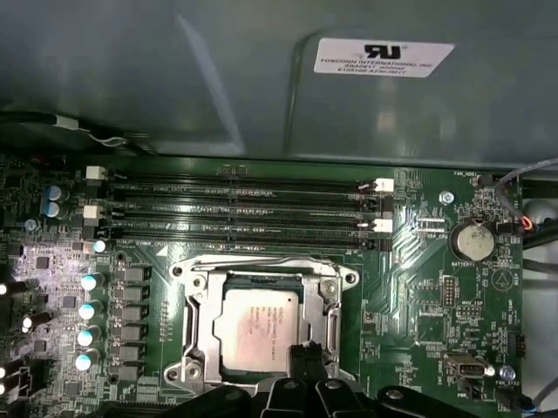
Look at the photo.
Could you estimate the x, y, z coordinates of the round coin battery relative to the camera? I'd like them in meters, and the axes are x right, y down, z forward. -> (0.105, 0.014, 0.184)
